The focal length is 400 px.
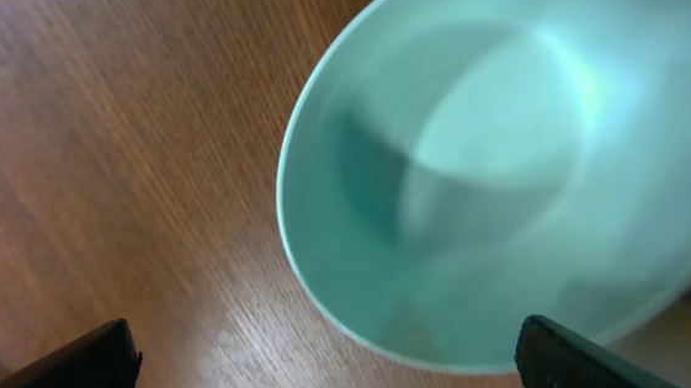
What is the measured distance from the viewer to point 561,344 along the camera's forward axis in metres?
0.08

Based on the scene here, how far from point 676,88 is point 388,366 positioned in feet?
0.51

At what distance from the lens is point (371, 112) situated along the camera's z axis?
0.14 metres

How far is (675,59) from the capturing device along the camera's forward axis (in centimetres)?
11.0

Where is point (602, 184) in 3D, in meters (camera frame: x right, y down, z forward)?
(0.090, -0.003, 0.142)

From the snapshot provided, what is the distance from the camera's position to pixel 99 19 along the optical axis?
12.9 cm

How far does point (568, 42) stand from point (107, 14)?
0.15 metres

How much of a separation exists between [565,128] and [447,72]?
4.8cm

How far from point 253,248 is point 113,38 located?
9.1cm

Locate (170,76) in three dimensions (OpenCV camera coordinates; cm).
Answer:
(-6.1, -4.1, 13.7)

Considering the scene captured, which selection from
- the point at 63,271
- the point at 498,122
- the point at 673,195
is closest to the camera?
the point at 673,195

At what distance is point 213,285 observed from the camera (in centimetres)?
17.2

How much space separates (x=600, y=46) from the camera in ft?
0.41

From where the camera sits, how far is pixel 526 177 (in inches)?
5.98

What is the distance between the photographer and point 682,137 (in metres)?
0.12

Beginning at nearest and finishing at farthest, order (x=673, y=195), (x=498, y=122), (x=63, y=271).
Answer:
(x=673, y=195) < (x=498, y=122) < (x=63, y=271)

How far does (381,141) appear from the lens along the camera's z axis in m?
0.14

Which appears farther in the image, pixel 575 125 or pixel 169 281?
pixel 169 281

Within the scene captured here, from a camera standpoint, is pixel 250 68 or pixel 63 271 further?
pixel 63 271

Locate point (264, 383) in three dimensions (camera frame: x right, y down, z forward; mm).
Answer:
(-41, 95, 196)

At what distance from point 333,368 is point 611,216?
135 millimetres

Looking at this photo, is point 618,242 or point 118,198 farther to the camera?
point 118,198

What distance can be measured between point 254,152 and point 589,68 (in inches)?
4.64
